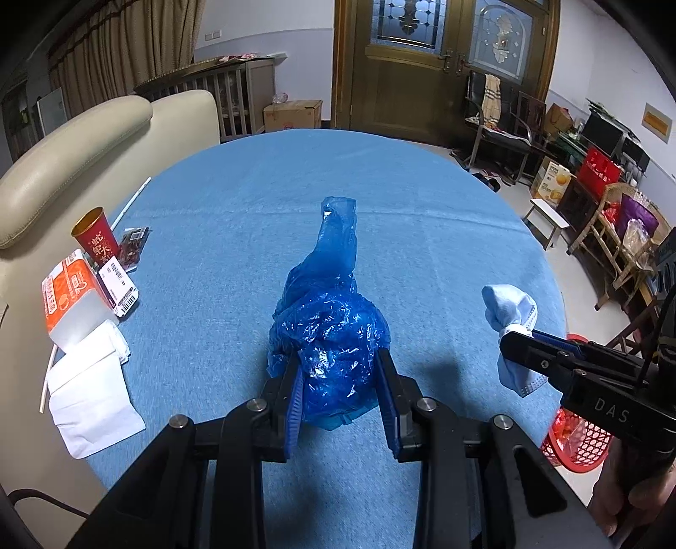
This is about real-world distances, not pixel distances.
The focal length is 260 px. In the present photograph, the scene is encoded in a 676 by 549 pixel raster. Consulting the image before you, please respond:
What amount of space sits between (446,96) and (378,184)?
236.8cm

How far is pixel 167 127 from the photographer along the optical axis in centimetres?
49.1

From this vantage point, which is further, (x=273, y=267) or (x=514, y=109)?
(x=514, y=109)

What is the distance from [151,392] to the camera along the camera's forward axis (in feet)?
0.624

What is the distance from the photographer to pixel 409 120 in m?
2.090

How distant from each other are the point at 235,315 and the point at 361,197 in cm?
26.5

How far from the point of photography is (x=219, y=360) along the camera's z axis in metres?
0.220

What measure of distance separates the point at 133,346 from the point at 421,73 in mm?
2696

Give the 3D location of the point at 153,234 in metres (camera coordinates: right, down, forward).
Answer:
(-0.296, -0.090, 0.335)

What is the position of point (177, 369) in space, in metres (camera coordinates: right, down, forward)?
(-0.155, 0.077, 0.209)

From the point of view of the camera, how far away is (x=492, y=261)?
0.317 metres

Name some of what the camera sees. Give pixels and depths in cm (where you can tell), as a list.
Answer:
- straw [135, 199]: 41.0 cm
- red paper cup [95, 239]
- labelled packet [118, 281]: 24.9 cm
- blue round table [380, 203]: 38.5 cm
- crumpled blue plastic bag [326, 320]: 11.6 cm
- cream sofa [71, 139]

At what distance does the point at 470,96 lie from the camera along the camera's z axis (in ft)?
5.341

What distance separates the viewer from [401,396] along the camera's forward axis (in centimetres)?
8.5

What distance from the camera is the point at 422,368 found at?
0.732ft

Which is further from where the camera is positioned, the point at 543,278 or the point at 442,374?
the point at 543,278

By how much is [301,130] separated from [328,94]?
189.0 cm

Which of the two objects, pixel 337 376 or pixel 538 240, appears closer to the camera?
pixel 337 376
